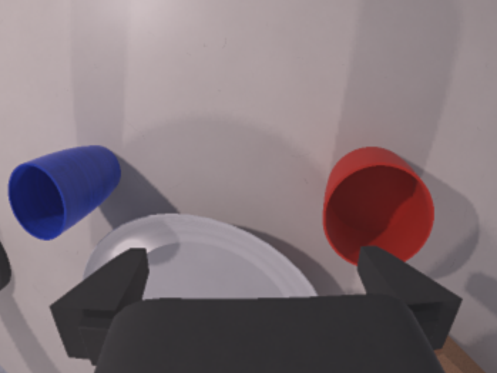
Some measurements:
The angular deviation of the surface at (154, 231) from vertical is 60°.
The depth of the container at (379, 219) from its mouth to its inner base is 49 millimetres.
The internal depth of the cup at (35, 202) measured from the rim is 76 millimetres.
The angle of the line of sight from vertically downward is 21°.
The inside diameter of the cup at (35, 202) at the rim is 51 millimetres.
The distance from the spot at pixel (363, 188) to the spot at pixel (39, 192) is 238 millimetres.
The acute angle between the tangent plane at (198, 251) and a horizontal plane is 1°.
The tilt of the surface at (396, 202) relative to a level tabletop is 0°.
